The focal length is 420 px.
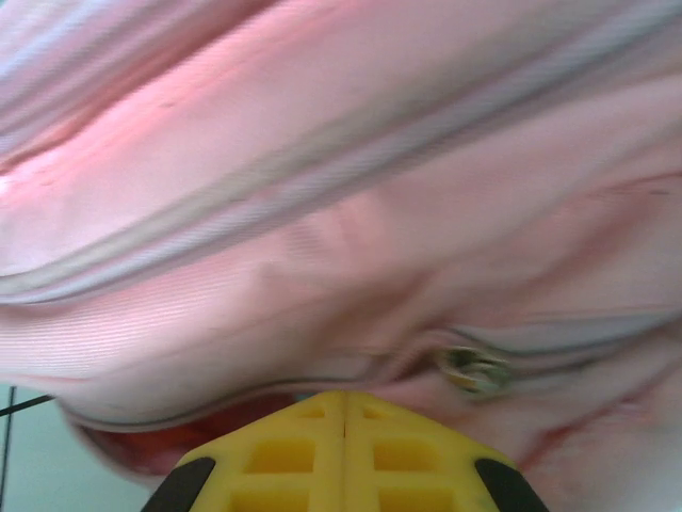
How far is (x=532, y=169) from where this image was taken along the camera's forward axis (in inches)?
3.38

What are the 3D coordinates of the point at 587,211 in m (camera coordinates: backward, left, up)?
(-0.090, -0.053, 0.010)

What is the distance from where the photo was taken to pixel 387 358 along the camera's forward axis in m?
0.100

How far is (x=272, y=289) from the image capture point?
0.092 metres

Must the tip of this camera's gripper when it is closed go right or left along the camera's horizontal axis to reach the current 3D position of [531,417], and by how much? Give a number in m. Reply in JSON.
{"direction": "right", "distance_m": 0.044}

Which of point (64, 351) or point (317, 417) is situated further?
point (64, 351)

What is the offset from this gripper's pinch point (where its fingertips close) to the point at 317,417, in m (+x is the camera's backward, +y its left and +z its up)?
(0.014, 0.006, 0.004)

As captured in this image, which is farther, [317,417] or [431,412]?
[431,412]

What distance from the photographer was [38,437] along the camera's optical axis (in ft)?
0.734

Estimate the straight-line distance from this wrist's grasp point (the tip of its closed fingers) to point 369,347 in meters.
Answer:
0.016

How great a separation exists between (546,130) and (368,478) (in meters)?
0.072

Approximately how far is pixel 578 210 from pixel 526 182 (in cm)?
1.4

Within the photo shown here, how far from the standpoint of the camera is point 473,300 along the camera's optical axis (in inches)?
3.69

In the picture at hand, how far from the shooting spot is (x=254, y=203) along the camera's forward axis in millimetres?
87

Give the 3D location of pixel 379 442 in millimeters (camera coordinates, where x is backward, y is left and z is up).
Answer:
(-71, -7, -31)

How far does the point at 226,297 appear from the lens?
0.093 meters

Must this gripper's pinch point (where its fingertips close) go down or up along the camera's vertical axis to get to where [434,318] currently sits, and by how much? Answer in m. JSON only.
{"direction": "up", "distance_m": 0.021}

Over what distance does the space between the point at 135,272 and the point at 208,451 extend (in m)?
0.048

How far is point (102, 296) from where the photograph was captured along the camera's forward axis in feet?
0.327

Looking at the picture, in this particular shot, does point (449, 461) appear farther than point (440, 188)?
No

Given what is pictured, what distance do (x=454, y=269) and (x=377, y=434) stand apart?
3.8 cm

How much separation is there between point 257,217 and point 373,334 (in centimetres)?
3.8

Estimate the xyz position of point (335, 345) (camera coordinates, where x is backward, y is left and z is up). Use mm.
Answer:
(-101, 1, -21)

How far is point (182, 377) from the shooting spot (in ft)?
0.331
